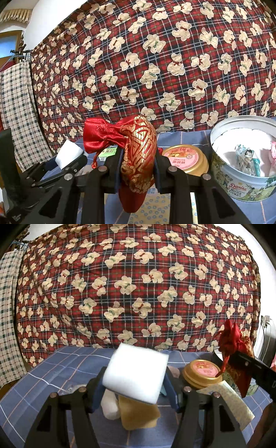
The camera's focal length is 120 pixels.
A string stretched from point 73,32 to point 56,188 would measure 65.1 cm.
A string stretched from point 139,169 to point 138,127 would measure 3.6 cm.
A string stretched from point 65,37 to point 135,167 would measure 70.1 cm.
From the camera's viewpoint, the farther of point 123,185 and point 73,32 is point 73,32.
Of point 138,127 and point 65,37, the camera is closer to point 138,127.
